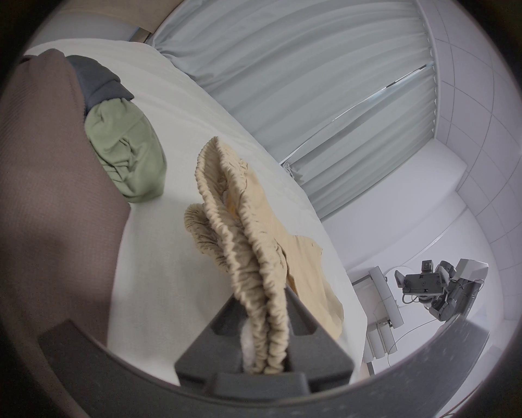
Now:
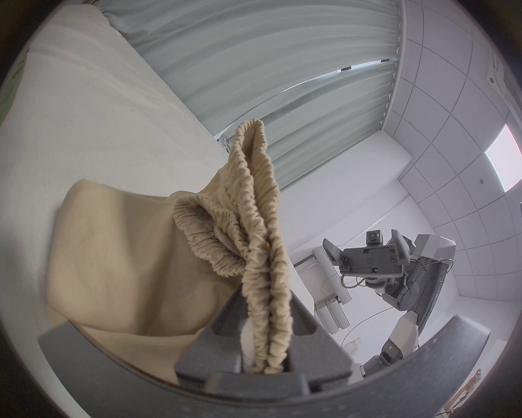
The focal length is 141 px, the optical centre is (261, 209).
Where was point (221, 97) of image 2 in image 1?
[285, 129]
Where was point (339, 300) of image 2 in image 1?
[391, 324]
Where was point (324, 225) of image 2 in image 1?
[382, 243]
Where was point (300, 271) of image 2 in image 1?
[357, 290]
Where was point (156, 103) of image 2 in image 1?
[246, 147]
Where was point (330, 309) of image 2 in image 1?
[380, 332]
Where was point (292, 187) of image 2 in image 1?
[350, 205]
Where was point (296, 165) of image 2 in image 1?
[354, 183]
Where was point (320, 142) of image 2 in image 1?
[377, 159]
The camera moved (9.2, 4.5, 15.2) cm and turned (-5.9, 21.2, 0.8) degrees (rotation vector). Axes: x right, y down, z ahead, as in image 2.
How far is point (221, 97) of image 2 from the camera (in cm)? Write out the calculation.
Same point in image 1: (285, 129)
Lens distortion: too large to triangulate
Depth ≈ 85.1 cm
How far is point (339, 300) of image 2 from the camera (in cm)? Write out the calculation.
Same point in image 1: (391, 324)
Lens distortion: too large to triangulate
Depth ≈ 179.9 cm
